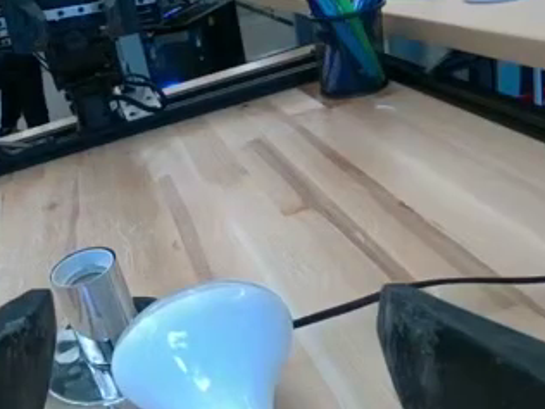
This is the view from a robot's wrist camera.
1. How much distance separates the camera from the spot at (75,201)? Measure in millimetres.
Estimated at 576 mm.
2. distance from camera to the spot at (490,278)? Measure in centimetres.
The camera is 36.8 cm from the spot at (490,278).
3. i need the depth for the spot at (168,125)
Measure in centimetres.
About 73.6 cm.
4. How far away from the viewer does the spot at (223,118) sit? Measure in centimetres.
The depth is 71.6 cm.
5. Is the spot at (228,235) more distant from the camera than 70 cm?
no
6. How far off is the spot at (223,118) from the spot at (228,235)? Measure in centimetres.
About 28.8 cm apart.
